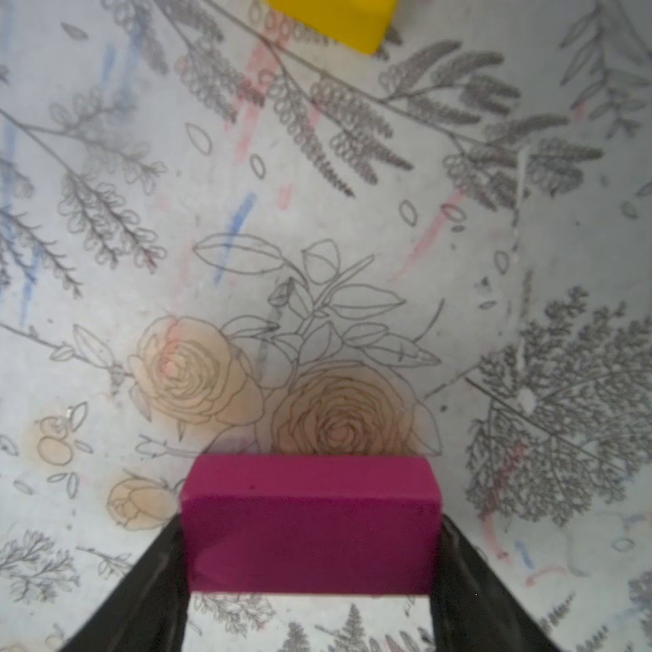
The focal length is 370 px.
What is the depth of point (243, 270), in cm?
8.5
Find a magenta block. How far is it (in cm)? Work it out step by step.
Position in the image: (291, 524)
Edges: (182, 523), (441, 526)
Size in pixels = √((441 - 182)² + (526 - 523)²) = 259 px
Real size ≈ 6.0 cm
Distance from the camera = focal length × real size / size in pixels = 370 × 6.0 / 259 = 8.6 cm
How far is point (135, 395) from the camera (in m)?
0.09
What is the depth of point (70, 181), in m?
0.08
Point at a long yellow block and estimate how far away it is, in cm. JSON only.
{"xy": [353, 21], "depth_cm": 6.4}
